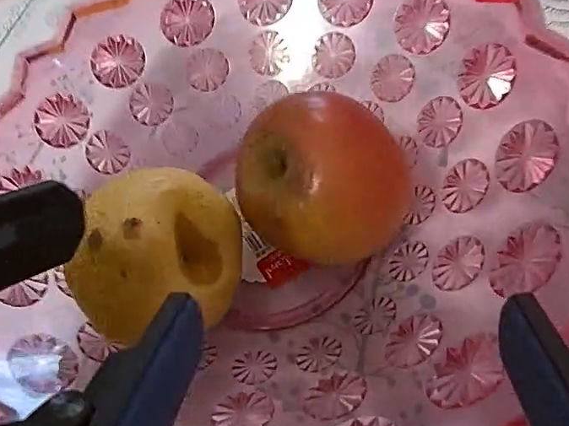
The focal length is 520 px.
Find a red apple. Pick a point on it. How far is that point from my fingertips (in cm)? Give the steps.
Where the fingertips would meet: at (354, 306), depth: about 12.9 cm
Red apple: at (322, 175), depth: about 17.8 cm
Forward = object depth - fingertip depth = 17.8 - 12.9 = 4.9 cm
Right of the fingertips: about -1.1 cm
Down from the fingertips: about -3.3 cm
Total distance = sqrt(forward^2 + right^2 + down^2) = sqrt(4.9^2 + (-1.1)^2 + (-3.3)^2) = 6.0 cm
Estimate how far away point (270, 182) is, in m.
0.19
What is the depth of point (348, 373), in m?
0.17
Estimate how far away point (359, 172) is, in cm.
18.1
